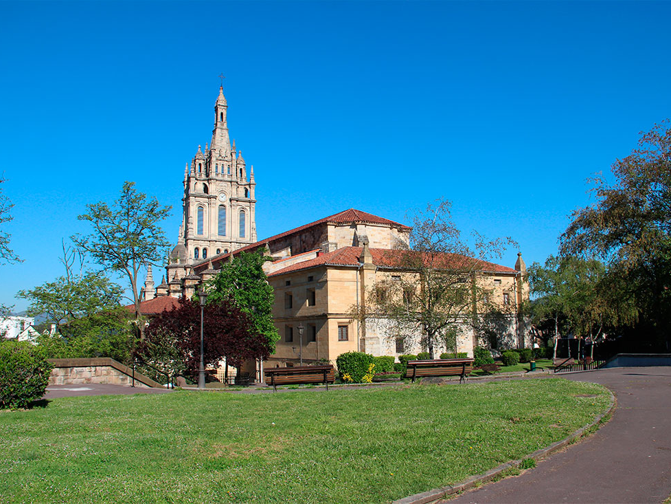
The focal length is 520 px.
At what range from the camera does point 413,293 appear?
35754mm

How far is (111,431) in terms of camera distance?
9436mm

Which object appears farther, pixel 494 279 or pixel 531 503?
pixel 494 279

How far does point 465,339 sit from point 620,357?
634 inches

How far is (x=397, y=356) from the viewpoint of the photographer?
126 ft

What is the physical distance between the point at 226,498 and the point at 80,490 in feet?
5.69

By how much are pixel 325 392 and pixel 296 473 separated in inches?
366

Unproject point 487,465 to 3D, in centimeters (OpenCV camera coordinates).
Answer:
(201, 283, 688)

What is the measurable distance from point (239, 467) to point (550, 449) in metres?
4.51

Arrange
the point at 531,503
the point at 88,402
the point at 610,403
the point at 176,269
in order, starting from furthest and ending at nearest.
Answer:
the point at 176,269 → the point at 88,402 → the point at 610,403 → the point at 531,503

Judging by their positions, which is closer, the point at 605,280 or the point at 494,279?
the point at 605,280

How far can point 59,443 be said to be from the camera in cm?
834

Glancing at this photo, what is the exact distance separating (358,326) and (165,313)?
14949 mm

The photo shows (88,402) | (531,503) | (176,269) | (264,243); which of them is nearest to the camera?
(531,503)

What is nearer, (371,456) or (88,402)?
(371,456)

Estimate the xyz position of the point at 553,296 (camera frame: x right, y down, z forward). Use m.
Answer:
(19.23, 3.89, 45.72)

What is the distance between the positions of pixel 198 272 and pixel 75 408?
64.5m

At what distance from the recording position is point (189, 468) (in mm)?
6791

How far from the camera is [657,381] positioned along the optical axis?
16339 mm

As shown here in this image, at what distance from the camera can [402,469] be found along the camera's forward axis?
6.62 metres

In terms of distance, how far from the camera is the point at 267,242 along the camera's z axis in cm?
5987

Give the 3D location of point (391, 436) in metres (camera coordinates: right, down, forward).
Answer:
(0.92, 3.01, 8.49)

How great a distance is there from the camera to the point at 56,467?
684 centimetres
